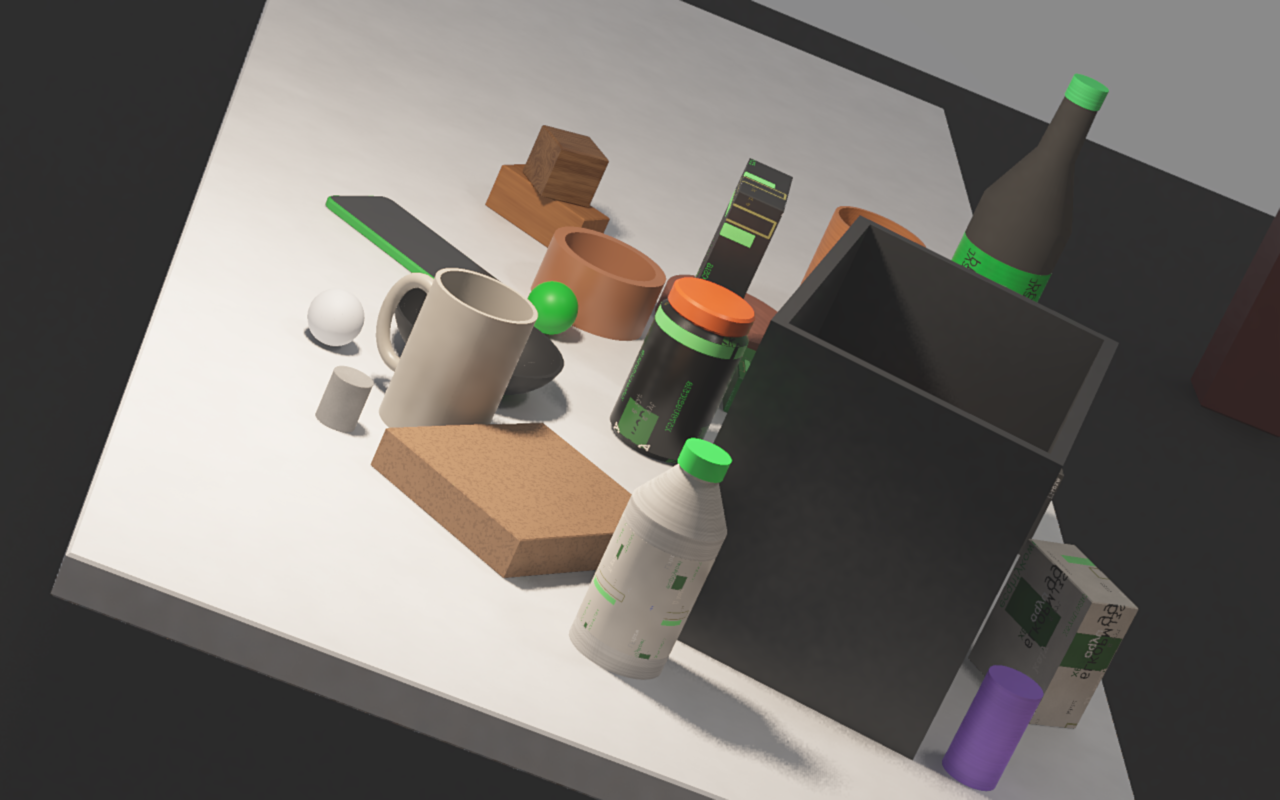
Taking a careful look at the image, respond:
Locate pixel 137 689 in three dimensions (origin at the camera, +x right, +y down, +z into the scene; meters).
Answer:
(-0.501, 0.289, 3.479)

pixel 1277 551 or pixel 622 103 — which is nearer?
pixel 622 103

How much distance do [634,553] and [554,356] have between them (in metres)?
0.402

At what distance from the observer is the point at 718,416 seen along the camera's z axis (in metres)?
2.612

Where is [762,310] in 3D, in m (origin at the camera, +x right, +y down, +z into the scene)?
(0.098, -0.072, 2.796)

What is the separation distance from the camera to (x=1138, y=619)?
15.727ft

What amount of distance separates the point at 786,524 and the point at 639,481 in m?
0.268

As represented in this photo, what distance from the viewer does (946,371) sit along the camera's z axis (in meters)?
2.436

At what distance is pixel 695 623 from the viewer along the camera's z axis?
2.217 m

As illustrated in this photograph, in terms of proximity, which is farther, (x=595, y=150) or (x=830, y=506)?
(x=595, y=150)

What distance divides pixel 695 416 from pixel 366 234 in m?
0.331

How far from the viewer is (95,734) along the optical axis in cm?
336.7

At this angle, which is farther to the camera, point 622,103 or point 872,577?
point 622,103

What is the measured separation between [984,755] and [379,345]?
0.506 metres

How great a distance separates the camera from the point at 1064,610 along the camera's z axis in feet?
7.610

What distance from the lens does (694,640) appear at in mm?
2220

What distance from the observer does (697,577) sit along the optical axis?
6.983 ft
